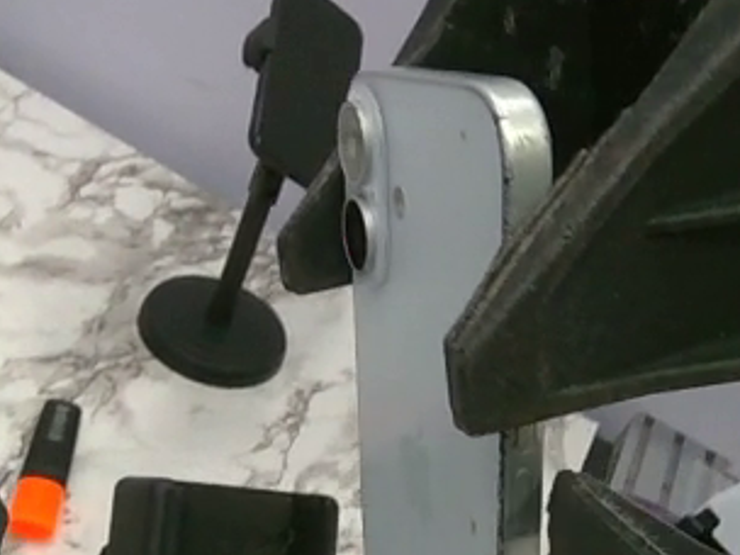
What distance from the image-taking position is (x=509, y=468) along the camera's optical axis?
145 millimetres

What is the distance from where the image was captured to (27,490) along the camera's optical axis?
517 mm

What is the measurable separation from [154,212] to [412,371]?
675mm

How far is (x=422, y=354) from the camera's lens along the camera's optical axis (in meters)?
0.170

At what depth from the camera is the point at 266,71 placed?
56.5 cm

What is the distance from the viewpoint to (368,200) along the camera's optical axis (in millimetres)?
180

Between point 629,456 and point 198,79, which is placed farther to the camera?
point 198,79

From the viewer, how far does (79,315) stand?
2.219ft

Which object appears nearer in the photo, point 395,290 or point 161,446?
point 395,290

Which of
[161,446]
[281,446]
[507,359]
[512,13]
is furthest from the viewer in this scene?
[281,446]

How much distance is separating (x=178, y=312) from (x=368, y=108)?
545 millimetres

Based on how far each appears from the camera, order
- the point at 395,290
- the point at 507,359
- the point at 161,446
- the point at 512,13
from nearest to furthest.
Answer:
1. the point at 507,359
2. the point at 395,290
3. the point at 512,13
4. the point at 161,446

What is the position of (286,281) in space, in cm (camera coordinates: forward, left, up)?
(20.3, 1.8, -0.1)

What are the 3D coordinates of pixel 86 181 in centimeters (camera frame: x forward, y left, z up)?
(82.0, 24.4, 8.2)

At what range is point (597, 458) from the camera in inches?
30.86

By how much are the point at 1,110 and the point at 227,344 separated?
0.347 m

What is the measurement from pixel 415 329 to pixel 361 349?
0.103 feet

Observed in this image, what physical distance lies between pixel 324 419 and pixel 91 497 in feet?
0.636

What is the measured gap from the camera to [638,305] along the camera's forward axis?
0.442ft

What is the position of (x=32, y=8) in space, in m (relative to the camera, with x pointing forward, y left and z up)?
(0.921, 0.323, 0.256)

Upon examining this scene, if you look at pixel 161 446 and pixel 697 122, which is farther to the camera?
pixel 161 446

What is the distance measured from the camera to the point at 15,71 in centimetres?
95.8
